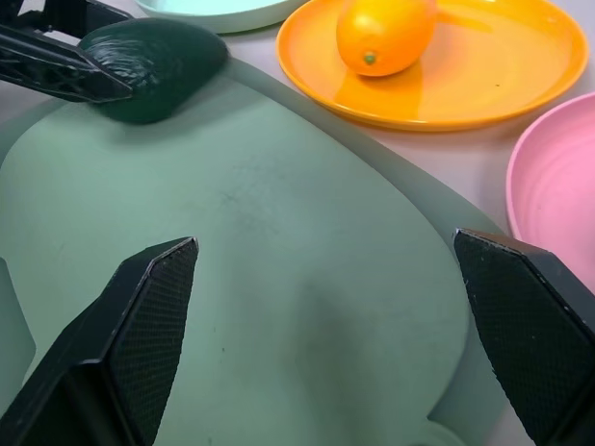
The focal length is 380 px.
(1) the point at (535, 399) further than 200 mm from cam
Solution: No.
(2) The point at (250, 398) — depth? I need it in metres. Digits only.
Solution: 0.138
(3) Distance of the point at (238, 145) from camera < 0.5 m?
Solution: Yes.
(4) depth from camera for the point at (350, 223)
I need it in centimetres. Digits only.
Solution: 18.4
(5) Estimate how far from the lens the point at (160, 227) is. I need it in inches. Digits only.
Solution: 7.5
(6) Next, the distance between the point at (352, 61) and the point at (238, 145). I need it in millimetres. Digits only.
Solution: 85
